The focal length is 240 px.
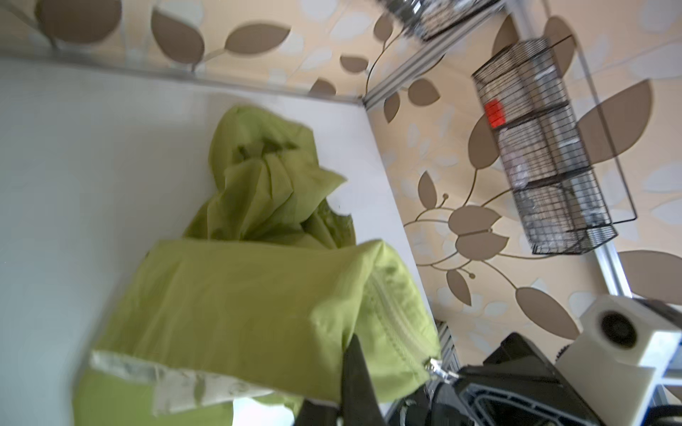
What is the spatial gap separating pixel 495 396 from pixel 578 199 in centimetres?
50.4

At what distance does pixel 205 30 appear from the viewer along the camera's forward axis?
1.182ft

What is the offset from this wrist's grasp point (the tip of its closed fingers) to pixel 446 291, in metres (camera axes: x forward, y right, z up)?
(0.679, 0.344, -0.188)

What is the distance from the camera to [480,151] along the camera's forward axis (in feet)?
2.06

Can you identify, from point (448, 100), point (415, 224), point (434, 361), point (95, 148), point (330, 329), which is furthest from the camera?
point (415, 224)

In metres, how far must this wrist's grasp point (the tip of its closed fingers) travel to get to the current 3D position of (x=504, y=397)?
0.17

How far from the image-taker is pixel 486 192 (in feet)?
2.09

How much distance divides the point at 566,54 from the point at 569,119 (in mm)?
125

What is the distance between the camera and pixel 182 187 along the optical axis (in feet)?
1.20

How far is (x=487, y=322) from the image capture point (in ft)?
2.31

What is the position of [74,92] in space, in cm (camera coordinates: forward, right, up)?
(30.9, -34.7, 14.7)

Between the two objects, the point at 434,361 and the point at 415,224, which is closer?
the point at 434,361

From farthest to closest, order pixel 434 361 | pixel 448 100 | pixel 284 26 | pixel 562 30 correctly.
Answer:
pixel 448 100, pixel 562 30, pixel 284 26, pixel 434 361

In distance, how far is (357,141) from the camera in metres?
0.70

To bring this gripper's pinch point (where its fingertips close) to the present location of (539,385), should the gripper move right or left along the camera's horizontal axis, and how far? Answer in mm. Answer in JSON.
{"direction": "right", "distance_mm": 149}

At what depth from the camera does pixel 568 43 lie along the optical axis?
475 millimetres

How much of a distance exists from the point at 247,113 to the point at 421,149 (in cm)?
51.1

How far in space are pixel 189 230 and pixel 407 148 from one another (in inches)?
25.05

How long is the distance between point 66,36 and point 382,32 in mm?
520

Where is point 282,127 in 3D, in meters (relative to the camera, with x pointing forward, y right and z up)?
(0.486, -0.118, 0.163)

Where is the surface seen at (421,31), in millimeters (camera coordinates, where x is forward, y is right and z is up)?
(276, 94, 198)

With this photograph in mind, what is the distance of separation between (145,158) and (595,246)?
838mm

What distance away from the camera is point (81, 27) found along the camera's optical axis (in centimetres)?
29.9

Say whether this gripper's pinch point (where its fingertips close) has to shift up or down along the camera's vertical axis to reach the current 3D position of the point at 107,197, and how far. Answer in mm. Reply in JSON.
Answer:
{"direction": "up", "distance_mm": 70}

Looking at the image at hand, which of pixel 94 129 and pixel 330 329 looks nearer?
pixel 330 329

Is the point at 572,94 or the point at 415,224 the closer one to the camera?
the point at 572,94

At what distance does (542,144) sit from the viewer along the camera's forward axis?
1.666ft
